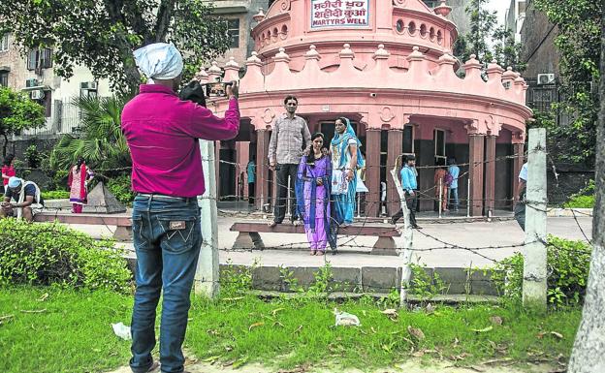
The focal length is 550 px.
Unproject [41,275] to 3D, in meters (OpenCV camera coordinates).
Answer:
(-2.72, 0.93, 5.77)

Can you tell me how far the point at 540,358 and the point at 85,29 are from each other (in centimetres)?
1317

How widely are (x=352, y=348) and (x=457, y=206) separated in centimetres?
1379

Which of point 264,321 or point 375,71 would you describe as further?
point 375,71

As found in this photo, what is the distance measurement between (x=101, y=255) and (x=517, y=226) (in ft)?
34.8

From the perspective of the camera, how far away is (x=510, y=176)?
1848cm

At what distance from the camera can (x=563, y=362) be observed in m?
3.87

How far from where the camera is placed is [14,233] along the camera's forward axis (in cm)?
593

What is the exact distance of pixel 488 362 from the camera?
12.8 ft

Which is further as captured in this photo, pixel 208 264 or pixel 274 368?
pixel 208 264

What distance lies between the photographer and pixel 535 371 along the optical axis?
3.77m

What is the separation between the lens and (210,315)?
4.74 m

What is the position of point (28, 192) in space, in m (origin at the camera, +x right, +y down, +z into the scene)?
(-4.56, 0.10, 9.21)

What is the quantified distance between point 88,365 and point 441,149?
15317mm

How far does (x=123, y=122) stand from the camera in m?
3.53

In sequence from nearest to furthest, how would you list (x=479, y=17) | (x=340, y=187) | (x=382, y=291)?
1. (x=382, y=291)
2. (x=340, y=187)
3. (x=479, y=17)

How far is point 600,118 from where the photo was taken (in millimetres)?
3432

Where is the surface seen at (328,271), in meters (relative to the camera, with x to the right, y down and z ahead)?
(0.25, 0.82, 5.34)

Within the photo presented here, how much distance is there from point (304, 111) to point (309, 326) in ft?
32.0

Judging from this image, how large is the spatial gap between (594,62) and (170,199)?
1831cm

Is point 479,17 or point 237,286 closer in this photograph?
point 237,286

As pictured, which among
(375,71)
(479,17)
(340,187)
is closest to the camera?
(340,187)

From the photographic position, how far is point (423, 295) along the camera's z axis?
16.9ft
